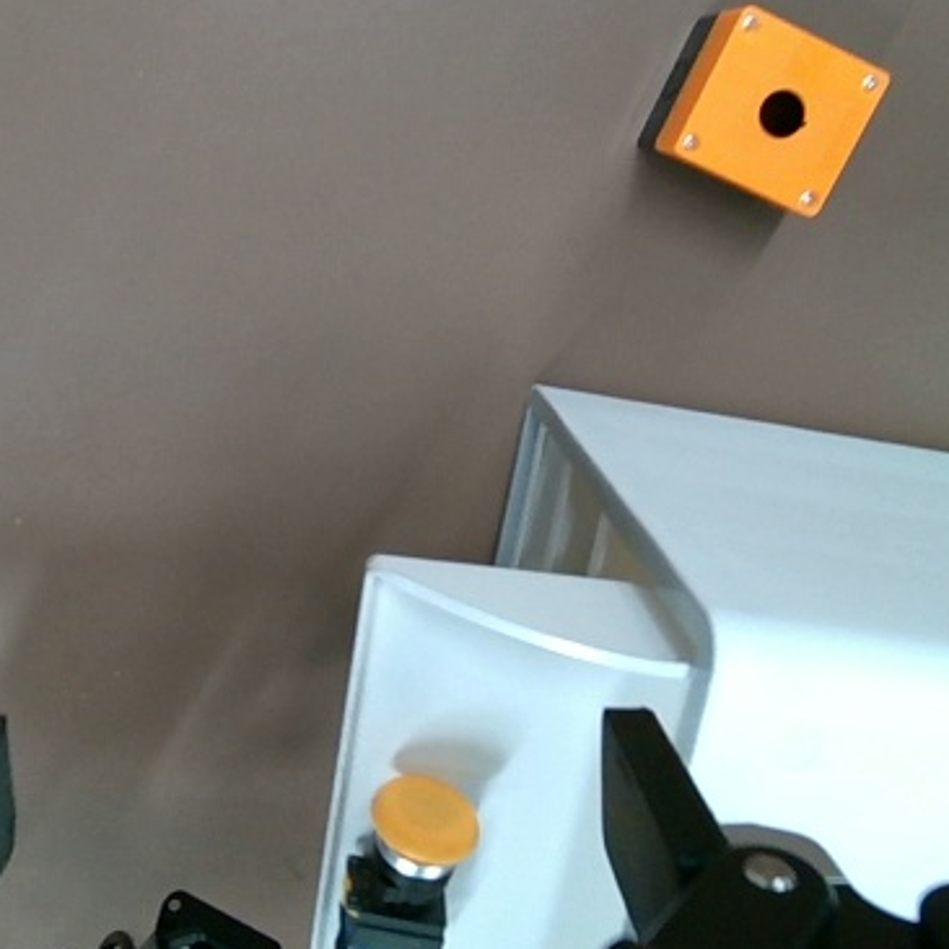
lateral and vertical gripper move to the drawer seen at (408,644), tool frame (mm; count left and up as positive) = (-24, -49)
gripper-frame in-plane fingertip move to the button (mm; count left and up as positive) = (-27, -107)
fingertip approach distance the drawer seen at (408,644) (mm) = 156
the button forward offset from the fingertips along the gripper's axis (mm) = 145
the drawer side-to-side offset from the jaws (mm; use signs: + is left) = -24
